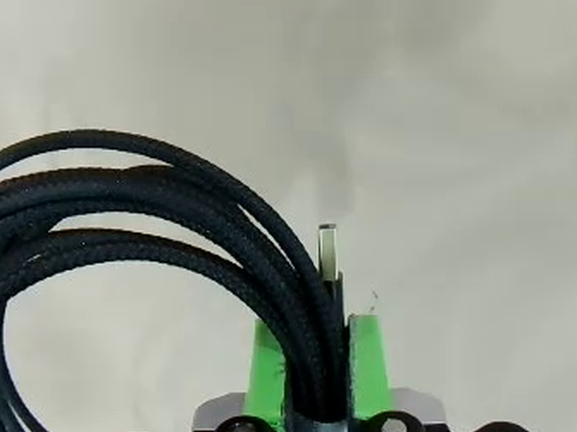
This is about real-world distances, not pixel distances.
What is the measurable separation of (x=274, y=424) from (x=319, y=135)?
0.172 m

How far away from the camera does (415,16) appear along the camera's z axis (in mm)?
256

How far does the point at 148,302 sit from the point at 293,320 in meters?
0.165

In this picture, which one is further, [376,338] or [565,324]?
[565,324]

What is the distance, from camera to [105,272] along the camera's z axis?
283 mm

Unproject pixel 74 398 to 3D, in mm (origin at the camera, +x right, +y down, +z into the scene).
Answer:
(-110, 94, 300)

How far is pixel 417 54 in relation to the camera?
0.260 metres

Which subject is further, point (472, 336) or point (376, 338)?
point (472, 336)

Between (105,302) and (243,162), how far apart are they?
9.4 centimetres

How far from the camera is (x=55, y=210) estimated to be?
135 mm

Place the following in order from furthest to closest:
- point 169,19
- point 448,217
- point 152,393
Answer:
point 152,393 → point 448,217 → point 169,19

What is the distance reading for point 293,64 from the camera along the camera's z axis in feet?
0.856

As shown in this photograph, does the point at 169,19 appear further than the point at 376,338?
Yes

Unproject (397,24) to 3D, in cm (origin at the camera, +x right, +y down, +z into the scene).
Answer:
(4.6, -8.2, 25.7)

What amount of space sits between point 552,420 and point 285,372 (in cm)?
23.8

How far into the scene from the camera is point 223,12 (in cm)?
25.5

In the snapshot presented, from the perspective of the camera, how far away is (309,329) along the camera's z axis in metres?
0.140

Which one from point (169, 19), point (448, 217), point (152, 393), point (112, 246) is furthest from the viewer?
point (152, 393)

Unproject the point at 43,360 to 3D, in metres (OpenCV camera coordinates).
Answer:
(-0.124, 0.073, 0.295)

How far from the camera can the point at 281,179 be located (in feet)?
0.898

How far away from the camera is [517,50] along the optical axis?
0.854ft

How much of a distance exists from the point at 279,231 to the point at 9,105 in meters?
0.183

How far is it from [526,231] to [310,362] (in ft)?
0.588
